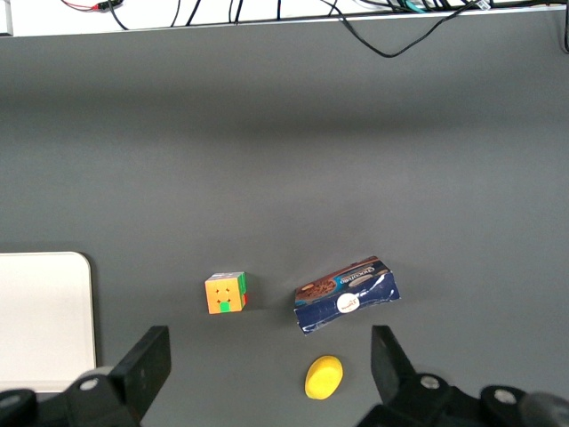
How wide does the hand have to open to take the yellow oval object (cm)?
6.1 centimetres

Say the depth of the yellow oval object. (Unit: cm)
60.6 centimetres

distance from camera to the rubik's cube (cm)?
56.9 centimetres

